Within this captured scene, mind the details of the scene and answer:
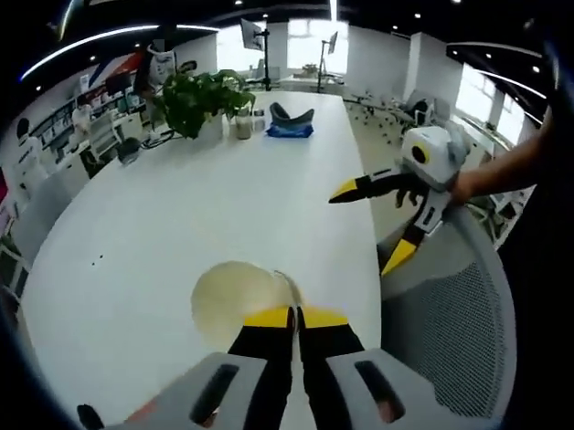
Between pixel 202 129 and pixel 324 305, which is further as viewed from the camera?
pixel 202 129

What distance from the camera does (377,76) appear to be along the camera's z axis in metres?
3.57

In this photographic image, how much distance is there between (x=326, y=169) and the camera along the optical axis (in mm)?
528

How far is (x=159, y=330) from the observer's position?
0.22m

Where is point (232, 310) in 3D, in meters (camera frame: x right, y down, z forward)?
(-0.037, 0.064, 0.115)

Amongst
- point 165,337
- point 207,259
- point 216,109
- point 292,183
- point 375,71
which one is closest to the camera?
point 165,337

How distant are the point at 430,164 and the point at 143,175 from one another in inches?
30.32

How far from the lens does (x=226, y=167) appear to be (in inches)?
21.18

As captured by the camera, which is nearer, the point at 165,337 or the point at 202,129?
the point at 165,337

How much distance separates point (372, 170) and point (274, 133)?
1705 millimetres

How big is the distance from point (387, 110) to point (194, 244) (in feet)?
12.86

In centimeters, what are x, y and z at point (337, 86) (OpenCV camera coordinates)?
(81.8, -213.0, 260.2)

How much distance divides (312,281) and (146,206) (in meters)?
0.46

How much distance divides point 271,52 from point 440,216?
216.34 inches

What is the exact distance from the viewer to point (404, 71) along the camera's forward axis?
3.21 metres

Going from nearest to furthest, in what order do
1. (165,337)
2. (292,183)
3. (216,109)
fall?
(165,337), (292,183), (216,109)

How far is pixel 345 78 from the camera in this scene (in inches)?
152.24

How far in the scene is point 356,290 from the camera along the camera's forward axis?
0.913 ft

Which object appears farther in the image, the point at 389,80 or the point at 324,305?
the point at 389,80

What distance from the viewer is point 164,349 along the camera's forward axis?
0.642ft

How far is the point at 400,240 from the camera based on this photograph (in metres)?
0.19

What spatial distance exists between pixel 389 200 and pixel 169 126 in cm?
189.9

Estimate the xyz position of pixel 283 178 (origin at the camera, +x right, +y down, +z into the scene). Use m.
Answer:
(-0.008, -0.094, 0.494)
